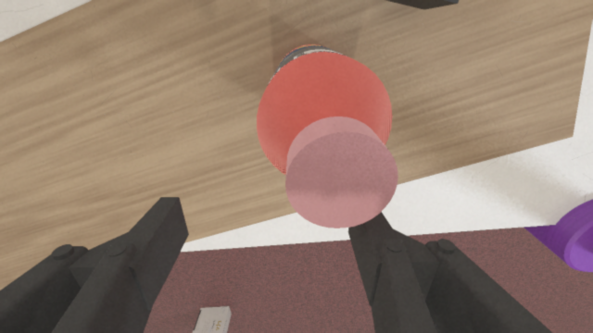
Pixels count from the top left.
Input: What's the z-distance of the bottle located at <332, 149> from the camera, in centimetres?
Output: ~6.4 centimetres
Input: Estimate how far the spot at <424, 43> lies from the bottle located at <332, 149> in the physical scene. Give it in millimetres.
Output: ~180 millimetres
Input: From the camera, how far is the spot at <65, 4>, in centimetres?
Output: ~18.3 centimetres
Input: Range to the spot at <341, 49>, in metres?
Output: ~0.196 metres
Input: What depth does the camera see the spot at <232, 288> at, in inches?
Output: ~52.1 inches
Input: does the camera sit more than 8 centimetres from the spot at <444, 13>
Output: yes
